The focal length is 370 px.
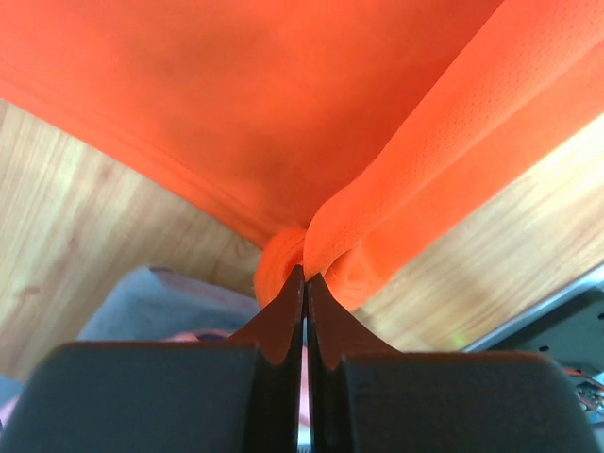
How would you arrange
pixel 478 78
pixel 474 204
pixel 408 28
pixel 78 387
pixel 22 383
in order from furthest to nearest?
pixel 22 383, pixel 474 204, pixel 408 28, pixel 478 78, pixel 78 387

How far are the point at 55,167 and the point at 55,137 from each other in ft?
0.055

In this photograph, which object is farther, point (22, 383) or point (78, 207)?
point (22, 383)

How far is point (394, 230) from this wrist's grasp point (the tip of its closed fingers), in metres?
0.051

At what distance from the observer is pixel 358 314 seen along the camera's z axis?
9.41 inches

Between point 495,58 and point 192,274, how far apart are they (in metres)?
0.187

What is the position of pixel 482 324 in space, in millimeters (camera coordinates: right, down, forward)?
(116, 63, 242)

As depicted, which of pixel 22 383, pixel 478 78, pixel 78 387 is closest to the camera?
pixel 78 387

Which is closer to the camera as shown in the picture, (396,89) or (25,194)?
(396,89)

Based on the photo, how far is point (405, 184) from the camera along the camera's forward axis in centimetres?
11.3

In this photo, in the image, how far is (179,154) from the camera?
0.179 meters

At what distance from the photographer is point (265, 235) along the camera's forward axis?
20.4cm

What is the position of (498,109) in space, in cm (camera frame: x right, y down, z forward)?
(5.4, -3.4, 10.4)

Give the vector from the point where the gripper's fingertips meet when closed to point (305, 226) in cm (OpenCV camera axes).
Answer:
(-0.1, -2.2, 5.1)

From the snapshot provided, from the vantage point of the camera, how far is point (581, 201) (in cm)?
18.9

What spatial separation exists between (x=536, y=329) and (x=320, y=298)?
200 millimetres

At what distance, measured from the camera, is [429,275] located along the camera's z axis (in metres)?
0.219

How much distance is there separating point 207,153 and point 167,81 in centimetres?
3.6

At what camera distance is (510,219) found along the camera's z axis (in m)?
0.196

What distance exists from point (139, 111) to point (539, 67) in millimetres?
156

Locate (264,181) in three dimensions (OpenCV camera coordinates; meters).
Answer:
(-0.022, -0.024, 0.186)

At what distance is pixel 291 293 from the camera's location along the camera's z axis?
115 millimetres

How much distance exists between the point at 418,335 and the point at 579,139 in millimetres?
149

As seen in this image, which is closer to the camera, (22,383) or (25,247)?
(25,247)

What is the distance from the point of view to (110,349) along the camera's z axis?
0.033 metres

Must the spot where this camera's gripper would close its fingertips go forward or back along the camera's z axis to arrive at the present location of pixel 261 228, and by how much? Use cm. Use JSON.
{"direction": "forward", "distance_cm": 5.3}

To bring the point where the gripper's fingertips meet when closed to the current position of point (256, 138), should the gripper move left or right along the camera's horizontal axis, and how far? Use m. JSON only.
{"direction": "left", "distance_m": 0.023}
